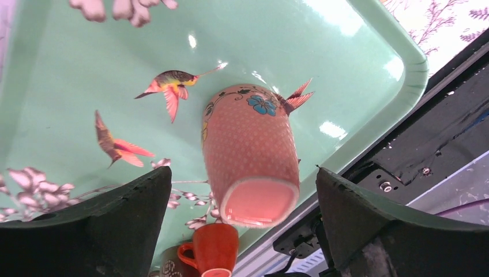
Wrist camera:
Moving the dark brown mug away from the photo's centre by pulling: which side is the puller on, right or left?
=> left
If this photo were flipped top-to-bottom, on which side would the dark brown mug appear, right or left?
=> left
